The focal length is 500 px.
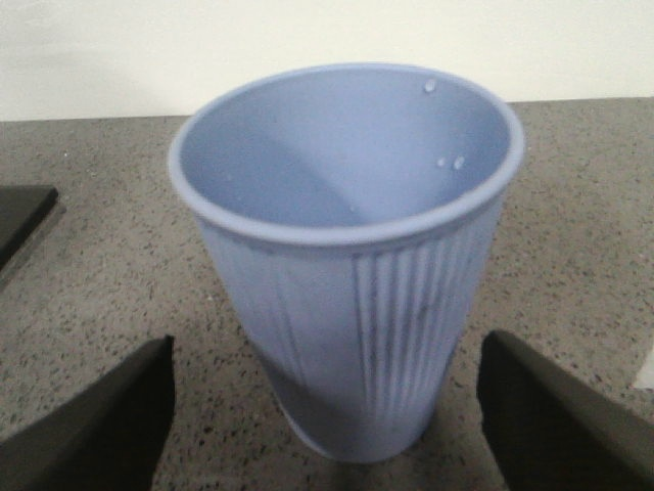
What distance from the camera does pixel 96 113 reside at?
40.6 centimetres

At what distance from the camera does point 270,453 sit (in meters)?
0.18

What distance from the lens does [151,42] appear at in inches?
14.22

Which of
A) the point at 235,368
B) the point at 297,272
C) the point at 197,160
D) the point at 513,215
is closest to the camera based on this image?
the point at 297,272

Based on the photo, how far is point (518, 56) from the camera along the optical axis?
14.05 inches

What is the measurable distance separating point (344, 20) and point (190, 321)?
23.0cm

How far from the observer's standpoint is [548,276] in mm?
242

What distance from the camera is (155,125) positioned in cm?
39.3

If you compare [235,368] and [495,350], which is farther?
[235,368]

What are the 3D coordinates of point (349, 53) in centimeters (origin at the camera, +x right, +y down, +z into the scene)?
(1.4, -13.0, 36.0)

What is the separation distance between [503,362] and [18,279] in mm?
258

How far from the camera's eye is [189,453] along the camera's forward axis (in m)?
0.18

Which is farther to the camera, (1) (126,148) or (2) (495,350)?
(1) (126,148)

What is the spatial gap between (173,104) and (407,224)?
0.34 meters

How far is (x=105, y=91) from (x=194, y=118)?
11.80 inches

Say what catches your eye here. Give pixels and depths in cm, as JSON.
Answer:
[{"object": "cup", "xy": [347, 256], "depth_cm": 9.7}]

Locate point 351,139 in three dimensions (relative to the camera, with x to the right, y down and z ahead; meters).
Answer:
(0.007, -0.031, 0.161)

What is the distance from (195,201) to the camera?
10.8cm
